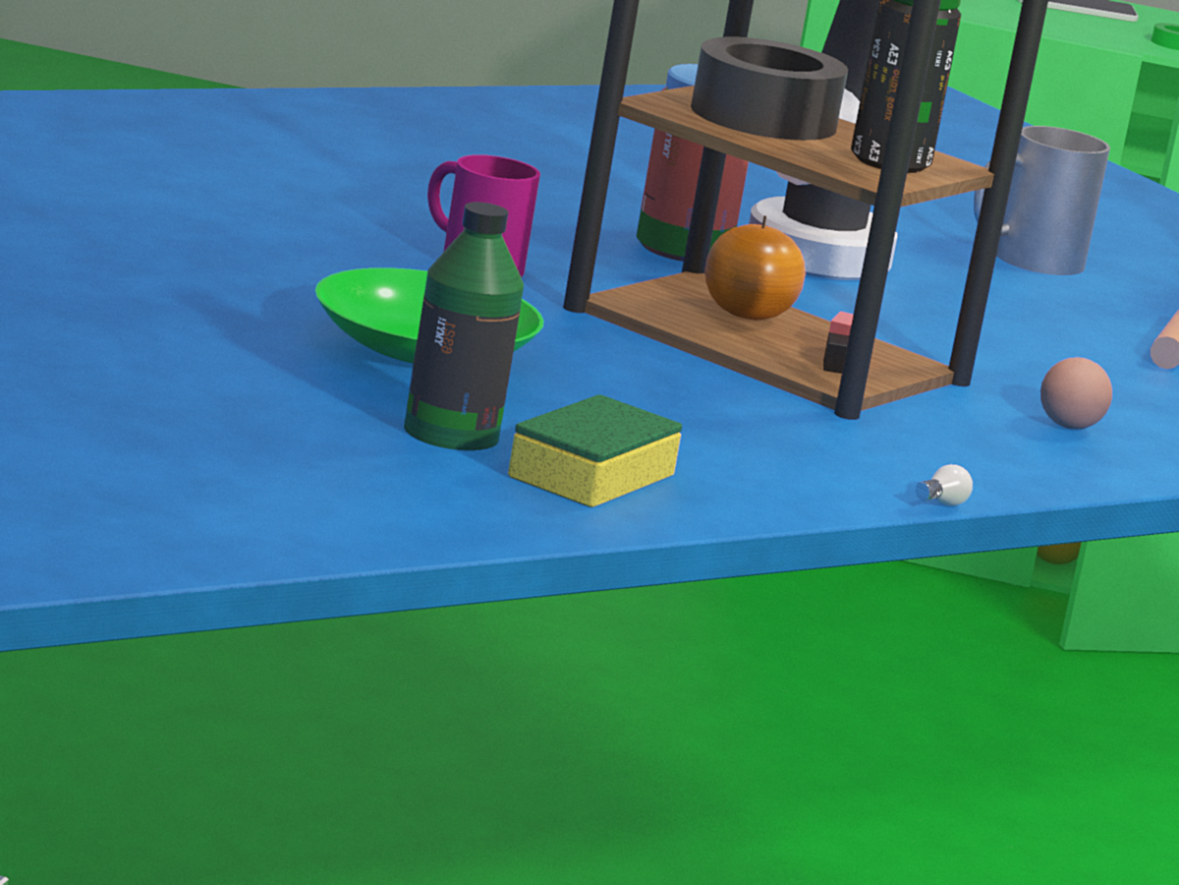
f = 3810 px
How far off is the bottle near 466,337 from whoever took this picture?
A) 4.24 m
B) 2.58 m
B
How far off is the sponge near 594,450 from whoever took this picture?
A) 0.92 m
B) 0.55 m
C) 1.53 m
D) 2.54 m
D
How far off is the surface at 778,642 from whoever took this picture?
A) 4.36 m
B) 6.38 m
A
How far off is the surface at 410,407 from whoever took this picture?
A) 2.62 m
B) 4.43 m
A
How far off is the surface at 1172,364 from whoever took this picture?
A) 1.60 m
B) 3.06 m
B
